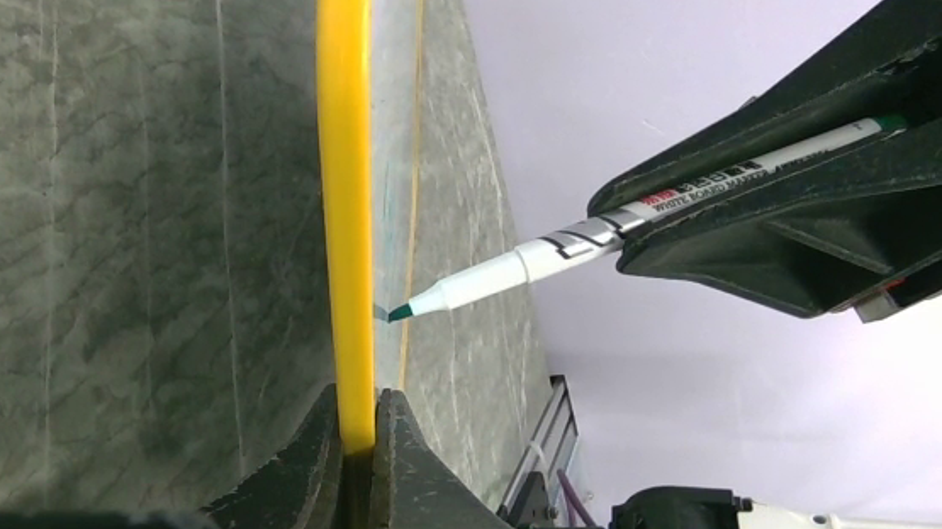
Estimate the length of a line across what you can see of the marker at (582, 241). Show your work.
True span: about 13.7 cm
Edges: (388, 314), (905, 122)
Span in the image = sqrt((905 - 388)^2 + (314 - 122)^2) = 552 px
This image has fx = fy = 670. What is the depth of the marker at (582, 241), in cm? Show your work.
Depth = focal length * true span / span in the image = 670 * 13.7 / 552 = 16.6 cm
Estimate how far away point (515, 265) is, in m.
0.162
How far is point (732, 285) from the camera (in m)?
0.179
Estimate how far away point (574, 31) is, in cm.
63.5
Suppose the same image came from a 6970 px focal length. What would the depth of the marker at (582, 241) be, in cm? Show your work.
Depth = focal length * true span / span in the image = 6970 * 13.7 / 552 = 173.0 cm
